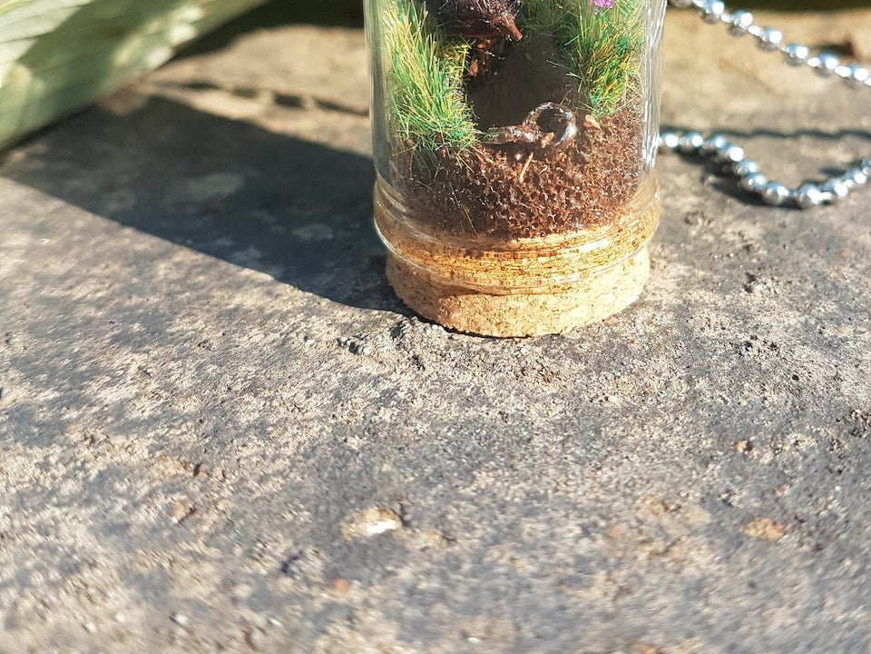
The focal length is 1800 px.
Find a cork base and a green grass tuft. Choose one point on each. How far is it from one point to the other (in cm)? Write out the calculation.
Cork base: pixel (517, 275), depth ≈ 14.7 cm
Green grass tuft: pixel (583, 25), depth ≈ 14.8 cm
Offset across the image ≈ 2.1 cm
Depth offset = 14.8 - 14.7 = 0.1 cm
Distance = √(offset across the image² + depth offset²) = √(2.1² + 0.1²) = 2.1 cm
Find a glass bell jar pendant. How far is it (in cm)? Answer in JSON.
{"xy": [513, 39], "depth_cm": 14.6}
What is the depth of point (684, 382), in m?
0.144
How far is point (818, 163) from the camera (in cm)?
17.8
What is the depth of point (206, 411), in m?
0.142
